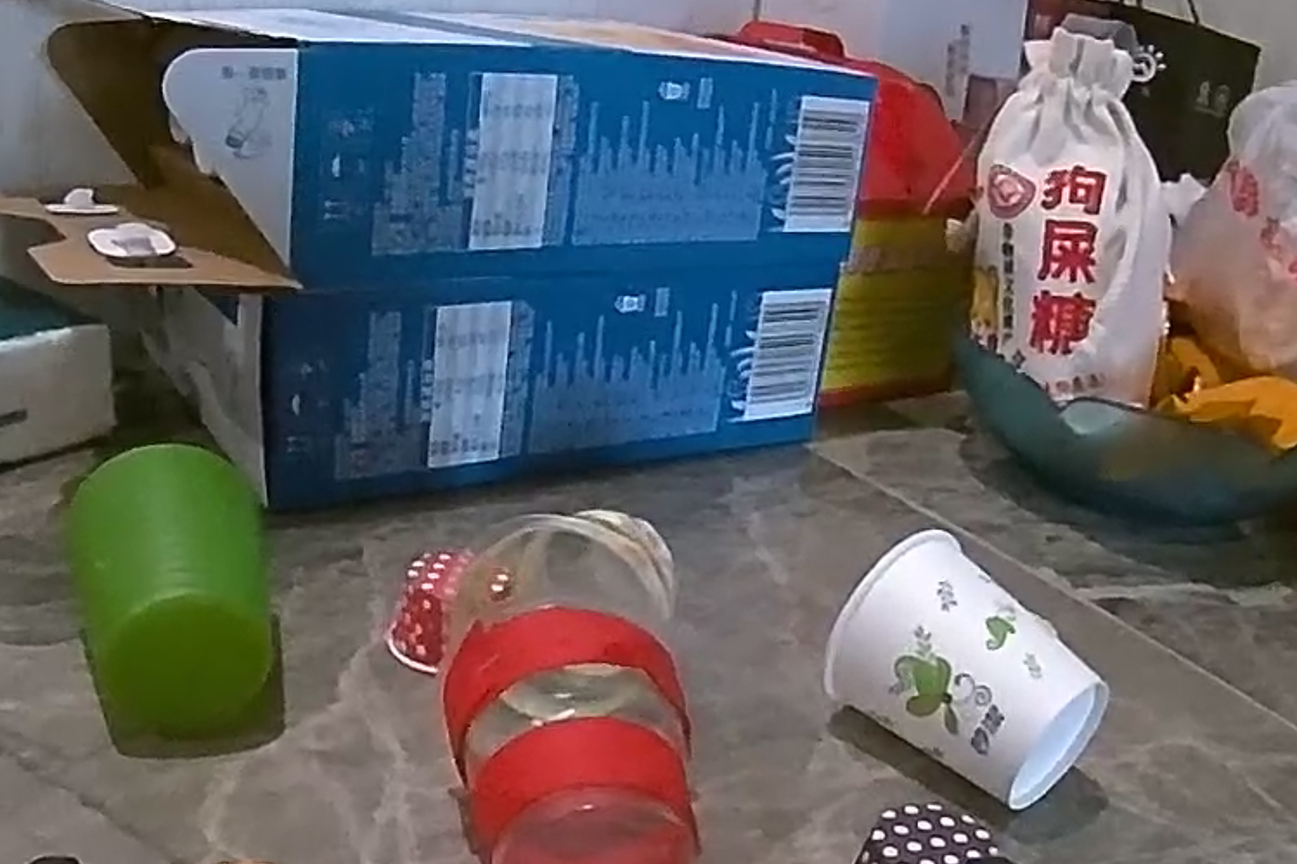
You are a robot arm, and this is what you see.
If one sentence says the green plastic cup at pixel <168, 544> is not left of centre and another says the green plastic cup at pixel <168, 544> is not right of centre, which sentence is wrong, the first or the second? the first
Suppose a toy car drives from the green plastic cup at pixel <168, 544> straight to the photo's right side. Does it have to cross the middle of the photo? yes
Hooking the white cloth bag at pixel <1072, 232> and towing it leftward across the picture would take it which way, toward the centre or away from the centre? toward the centre
